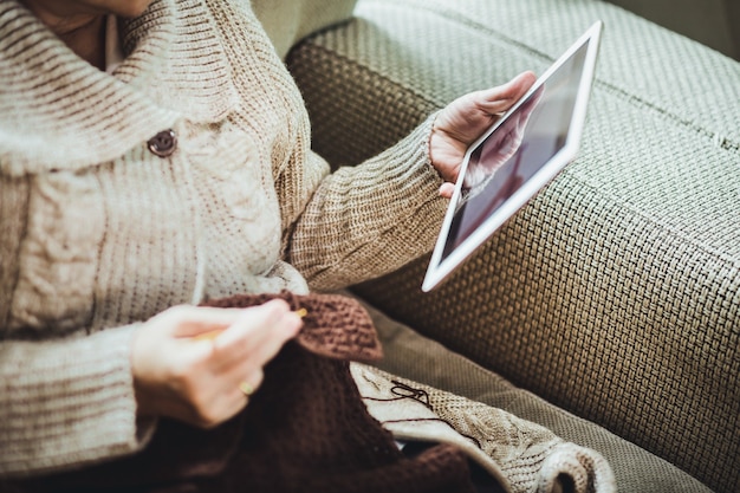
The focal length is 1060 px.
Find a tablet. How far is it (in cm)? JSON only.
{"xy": [517, 156], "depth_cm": 89.9}
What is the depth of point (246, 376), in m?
0.814
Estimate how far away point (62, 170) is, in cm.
84.1
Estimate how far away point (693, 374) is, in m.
1.022
